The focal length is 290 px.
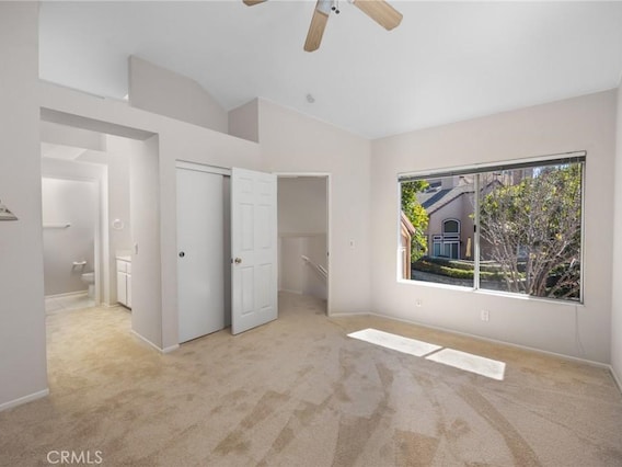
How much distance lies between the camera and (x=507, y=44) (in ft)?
8.15

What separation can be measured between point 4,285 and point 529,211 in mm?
4880

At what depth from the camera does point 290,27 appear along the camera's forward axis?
276 centimetres

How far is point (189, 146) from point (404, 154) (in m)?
2.80

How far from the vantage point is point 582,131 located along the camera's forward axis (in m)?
2.92

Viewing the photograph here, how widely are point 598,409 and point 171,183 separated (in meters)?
4.08

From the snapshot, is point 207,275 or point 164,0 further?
point 207,275

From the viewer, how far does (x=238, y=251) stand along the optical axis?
11.3 feet

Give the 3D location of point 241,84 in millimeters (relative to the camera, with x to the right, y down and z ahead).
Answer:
(-904, -1907, 3652)

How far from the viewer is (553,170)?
315cm

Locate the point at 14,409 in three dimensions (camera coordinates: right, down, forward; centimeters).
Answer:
(-214, 127, 197)

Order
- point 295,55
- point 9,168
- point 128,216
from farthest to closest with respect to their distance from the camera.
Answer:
point 128,216
point 295,55
point 9,168

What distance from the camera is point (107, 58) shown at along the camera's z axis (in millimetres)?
3309

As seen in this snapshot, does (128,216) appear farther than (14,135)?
Yes

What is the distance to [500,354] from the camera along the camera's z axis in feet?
10.0

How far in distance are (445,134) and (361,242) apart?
5.86 ft

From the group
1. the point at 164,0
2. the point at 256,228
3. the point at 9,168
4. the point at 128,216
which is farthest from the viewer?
the point at 128,216

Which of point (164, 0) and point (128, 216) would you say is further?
point (128, 216)

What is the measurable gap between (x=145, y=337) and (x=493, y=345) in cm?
391

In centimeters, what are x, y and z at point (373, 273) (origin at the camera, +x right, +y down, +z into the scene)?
(93, 60, 437)

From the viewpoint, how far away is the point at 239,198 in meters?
3.44

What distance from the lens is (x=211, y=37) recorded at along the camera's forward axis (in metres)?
2.96

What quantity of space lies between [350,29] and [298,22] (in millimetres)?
500
